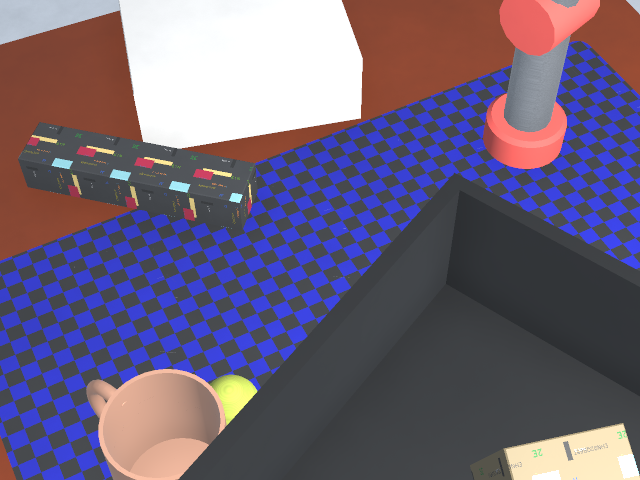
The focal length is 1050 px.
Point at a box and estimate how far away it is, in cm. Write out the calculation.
Location: (140, 175)
Edge pixels: (22, 151), (254, 197)
Apparent span = sqrt((254 - 22)^2 + (197 - 151)^2) = 237 px
True span ≈ 20.2 cm
Distance from the camera = focal length * true span / apparent span = 1050 * 20.2 / 237 = 89.5 cm
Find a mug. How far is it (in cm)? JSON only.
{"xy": [155, 423], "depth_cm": 74.6}
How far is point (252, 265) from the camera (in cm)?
87.2
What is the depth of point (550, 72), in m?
0.86
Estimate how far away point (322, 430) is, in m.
0.77
